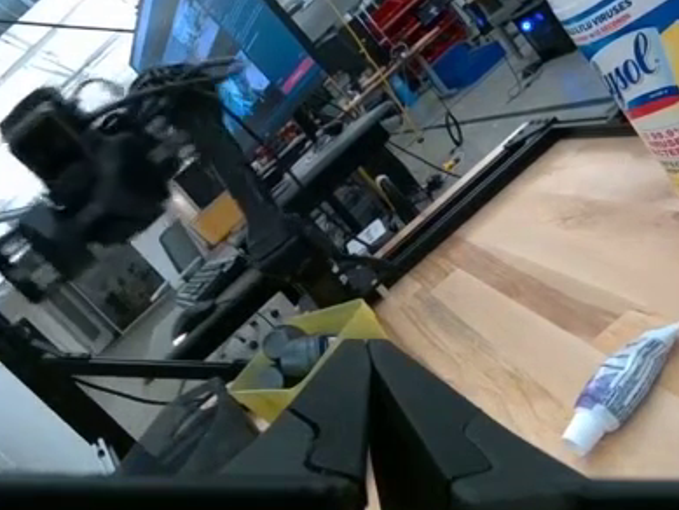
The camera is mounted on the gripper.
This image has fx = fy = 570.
fingertips → the tube	10.8 inches
